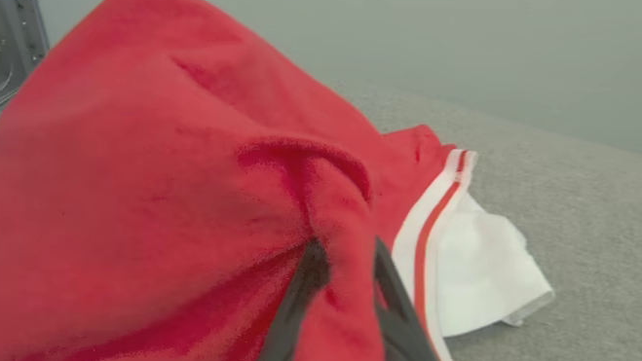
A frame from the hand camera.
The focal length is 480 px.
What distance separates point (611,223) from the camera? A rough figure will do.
I'd estimate 227 mm.
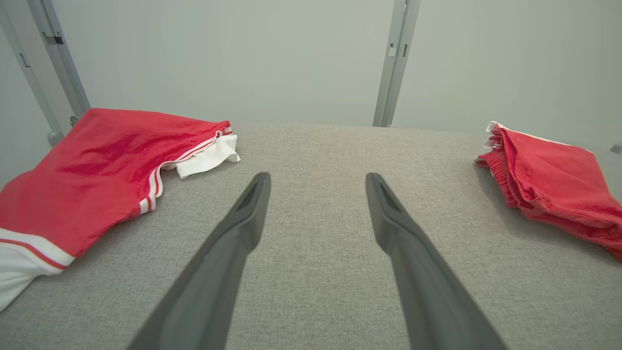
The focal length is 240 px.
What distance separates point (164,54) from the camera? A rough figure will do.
I'd estimate 628 mm.
